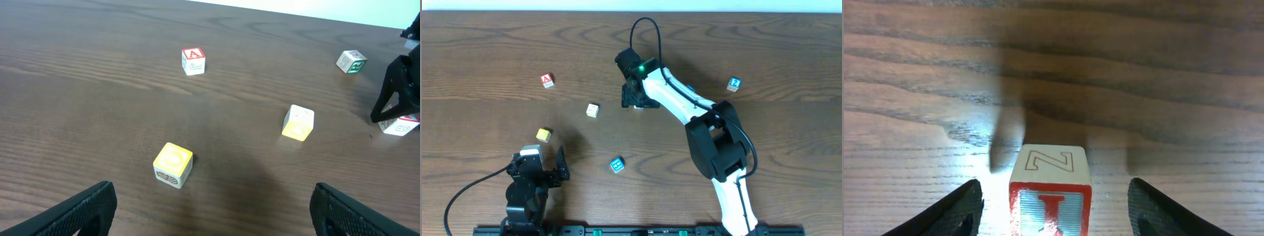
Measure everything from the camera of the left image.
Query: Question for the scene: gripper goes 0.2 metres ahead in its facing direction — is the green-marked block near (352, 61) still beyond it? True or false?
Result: True
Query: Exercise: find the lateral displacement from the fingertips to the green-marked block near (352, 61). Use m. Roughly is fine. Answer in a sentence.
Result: Seen from the wrist camera, the green-marked block near (352, 61) is offset from the fingertips by 0.24 metres to the right.
